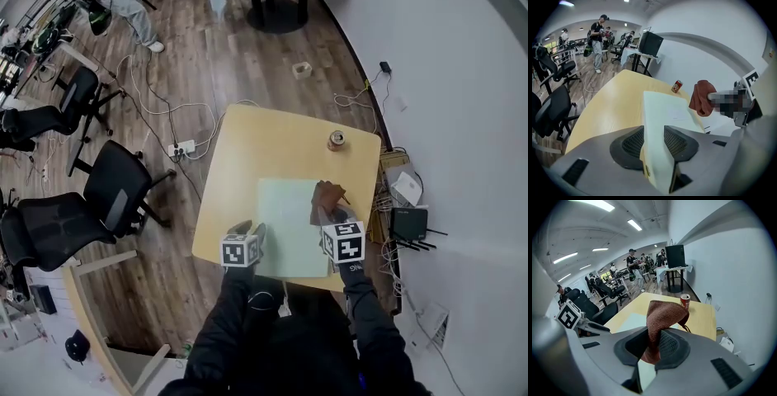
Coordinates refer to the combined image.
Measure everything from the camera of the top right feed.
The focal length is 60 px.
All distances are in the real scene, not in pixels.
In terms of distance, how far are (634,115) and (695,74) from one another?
1033 millimetres

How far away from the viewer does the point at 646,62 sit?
234.3 centimetres

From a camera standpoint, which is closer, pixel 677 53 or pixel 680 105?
pixel 680 105

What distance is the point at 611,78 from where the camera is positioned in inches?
50.95

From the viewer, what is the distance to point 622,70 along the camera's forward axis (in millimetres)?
374

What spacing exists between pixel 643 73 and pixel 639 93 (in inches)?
66.18

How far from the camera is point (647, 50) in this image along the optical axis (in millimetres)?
1037

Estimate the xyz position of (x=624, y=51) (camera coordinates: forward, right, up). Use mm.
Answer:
(1044, -718, 1087)

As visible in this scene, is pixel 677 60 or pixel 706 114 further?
pixel 677 60

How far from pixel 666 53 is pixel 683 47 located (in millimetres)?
523

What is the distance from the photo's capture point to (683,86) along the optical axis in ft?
3.298

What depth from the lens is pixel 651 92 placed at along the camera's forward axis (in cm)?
22.4

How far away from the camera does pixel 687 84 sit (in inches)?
36.41

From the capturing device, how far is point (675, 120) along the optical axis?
0.179m

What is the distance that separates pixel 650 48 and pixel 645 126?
145.2 cm

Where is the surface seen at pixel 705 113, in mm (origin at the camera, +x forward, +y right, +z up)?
(164, 178, -54)

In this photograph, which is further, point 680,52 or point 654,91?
point 680,52
